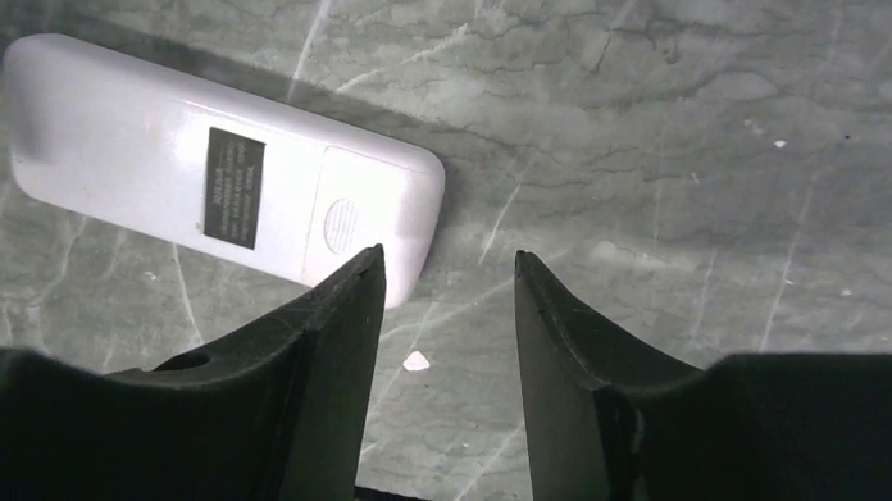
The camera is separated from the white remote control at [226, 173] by 16.4 cm.
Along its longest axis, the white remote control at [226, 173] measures 13.2 cm.
